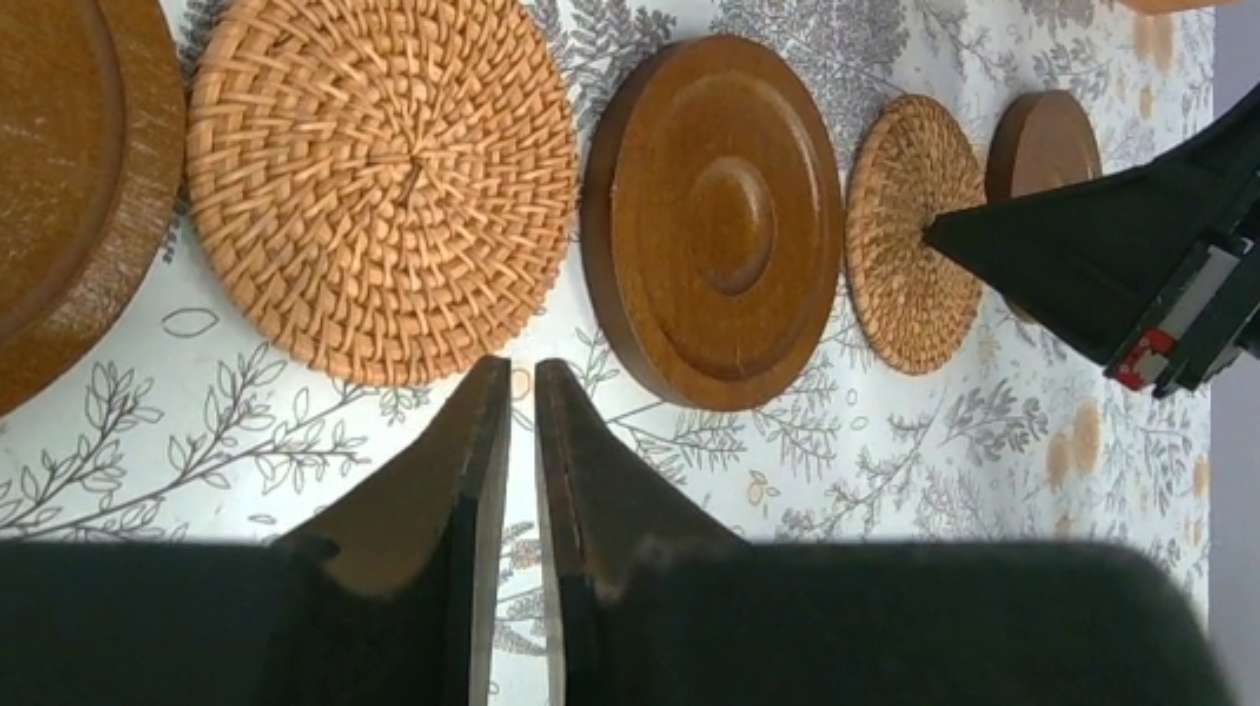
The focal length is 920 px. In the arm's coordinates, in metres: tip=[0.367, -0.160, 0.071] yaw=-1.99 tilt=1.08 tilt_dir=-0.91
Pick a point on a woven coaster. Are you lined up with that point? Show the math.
Woven coaster: at (385, 140)
Going straight down, the gripper lands at: (348, 353)
Offset right in the image: about 0.008 m
Offset up in the image: about 0.045 m
Image right, in the arm's axes = (cos(yaw), sin(yaw)) = (cos(-1.99), sin(-1.99)) = (-0.407, -0.913)
Image up, in the arm's axes = (-sin(yaw), cos(yaw)) = (0.913, -0.407)
Move = offset right * image right + offset up * image up = 0.008 * (-0.407, -0.913) + 0.045 * (0.913, -0.407) = (0.038, -0.026) m
Goal = tip + move = (0.367, -0.160) + (0.038, -0.026) = (0.405, -0.186) m
Length of the move = sqrt(0.038^2 + (-0.026)^2) = 0.046 m
Lined up (within 0.02 m)? 0.046 >= 0.02, so no
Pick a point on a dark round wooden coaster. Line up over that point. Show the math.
Dark round wooden coaster: at (710, 189)
Going straight down, the gripper lands at: (348, 353)
Offset right in the image: about 0.117 m
Offset up in the image: about 0.041 m
Image right, in the arm's axes = (cos(yaw), sin(yaw)) = (cos(-1.99), sin(-1.99)) = (-0.407, -0.913)
Image up, in the arm's axes = (-sin(yaw), cos(yaw)) = (0.913, -0.407)
Move = offset right * image right + offset up * image up = 0.117 * (-0.407, -0.913) + 0.041 * (0.913, -0.407) = (-0.010, -0.124) m
Goal = tip + move = (0.367, -0.160) + (-0.010, -0.124) = (0.357, -0.284) m
Length of the move = sqrt((-0.010)^2 + (-0.124)^2) = 0.124 m
Lined up before the move (within 0.02 m)? 0.124 >= 0.02, so no
